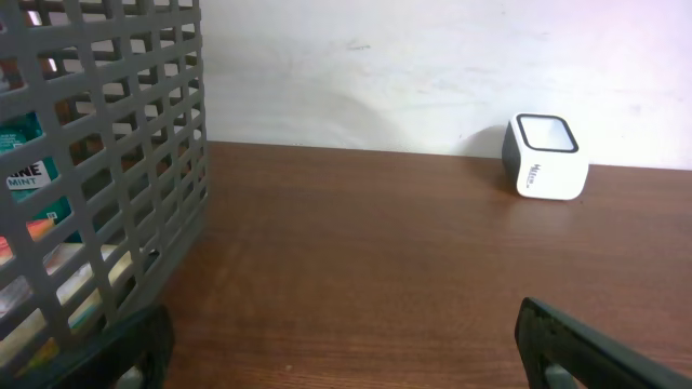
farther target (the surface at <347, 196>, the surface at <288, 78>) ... the surface at <288, 78>
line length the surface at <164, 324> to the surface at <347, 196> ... 39.9cm
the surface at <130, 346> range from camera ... 7.7cm
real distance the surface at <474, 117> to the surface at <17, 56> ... 56.8cm
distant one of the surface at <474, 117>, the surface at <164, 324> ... the surface at <474, 117>
